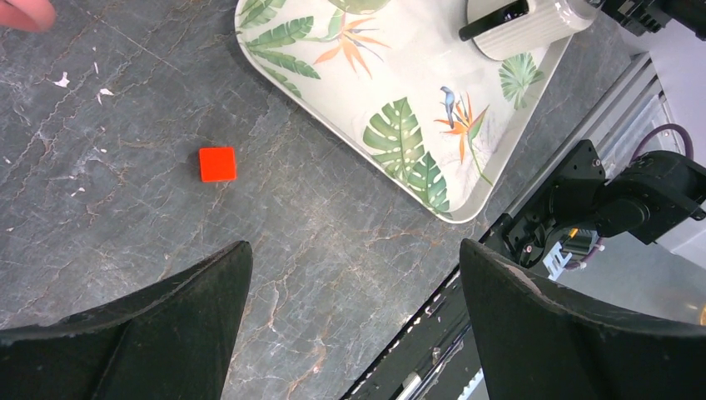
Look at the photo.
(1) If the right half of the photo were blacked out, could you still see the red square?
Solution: Yes
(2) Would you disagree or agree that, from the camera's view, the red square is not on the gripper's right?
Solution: Agree
